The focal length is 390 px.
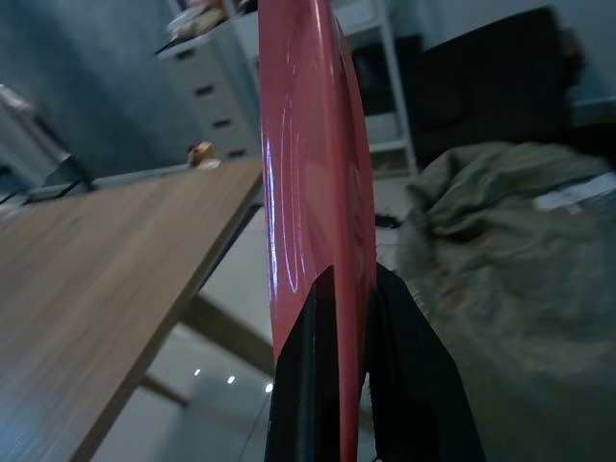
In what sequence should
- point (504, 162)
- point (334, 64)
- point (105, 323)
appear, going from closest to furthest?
point (334, 64) → point (105, 323) → point (504, 162)

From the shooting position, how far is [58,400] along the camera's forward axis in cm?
27.3

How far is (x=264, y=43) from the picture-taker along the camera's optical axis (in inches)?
6.78

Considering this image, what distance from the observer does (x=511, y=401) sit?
499mm

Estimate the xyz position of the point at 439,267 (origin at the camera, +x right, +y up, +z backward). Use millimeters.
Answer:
(203, -60, -604)

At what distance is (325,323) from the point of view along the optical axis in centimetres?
7.6

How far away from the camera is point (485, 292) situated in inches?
21.24

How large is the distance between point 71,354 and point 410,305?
32.0 centimetres

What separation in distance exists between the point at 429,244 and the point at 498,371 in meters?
0.216

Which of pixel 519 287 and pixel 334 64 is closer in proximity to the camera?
pixel 334 64

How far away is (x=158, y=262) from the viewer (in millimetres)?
370

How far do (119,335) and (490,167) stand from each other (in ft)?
1.817

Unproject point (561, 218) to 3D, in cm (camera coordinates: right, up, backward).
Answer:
(33.4, 1.2, -51.3)

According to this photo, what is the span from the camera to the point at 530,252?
50.6 cm

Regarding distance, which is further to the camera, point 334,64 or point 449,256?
point 449,256

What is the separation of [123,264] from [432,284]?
425 mm

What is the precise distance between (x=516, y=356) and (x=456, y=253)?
0.164 meters

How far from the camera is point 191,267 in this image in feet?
1.117

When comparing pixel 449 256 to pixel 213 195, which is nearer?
pixel 213 195

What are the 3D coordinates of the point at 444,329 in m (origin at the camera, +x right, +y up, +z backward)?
(0.190, -0.142, -0.545)

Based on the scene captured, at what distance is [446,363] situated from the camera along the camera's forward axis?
71mm

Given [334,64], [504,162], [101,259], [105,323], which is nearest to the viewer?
[334,64]

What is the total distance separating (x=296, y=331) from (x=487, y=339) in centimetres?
51.4
